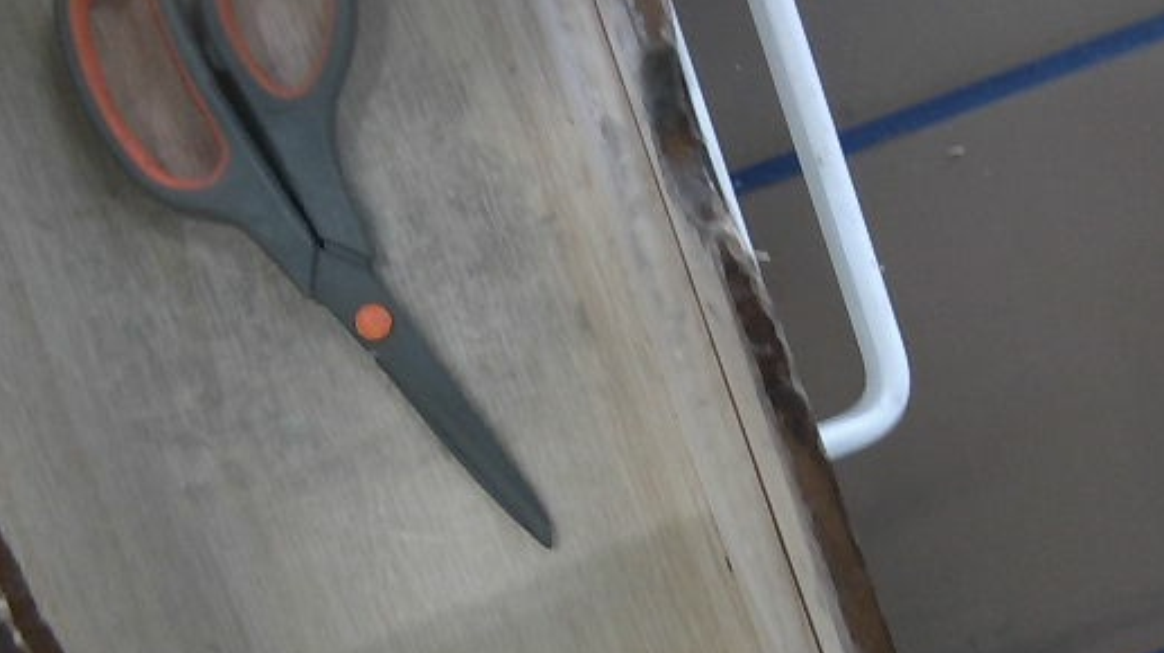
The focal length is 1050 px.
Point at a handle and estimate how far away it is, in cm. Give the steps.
Location: (147, 84)
Edges: (117, 159), (224, 102)
Size in pixels = √((224 − 117)² + (159 − 102)²) = 121 px
Actual size ≈ 3.2 cm
Depth = focal length × actual size / size in pixels = 1050 × 3.2 / 121 = 27.8 cm
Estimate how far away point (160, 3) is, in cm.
27.1
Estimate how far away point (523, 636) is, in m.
0.300
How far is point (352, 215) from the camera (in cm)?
28.0
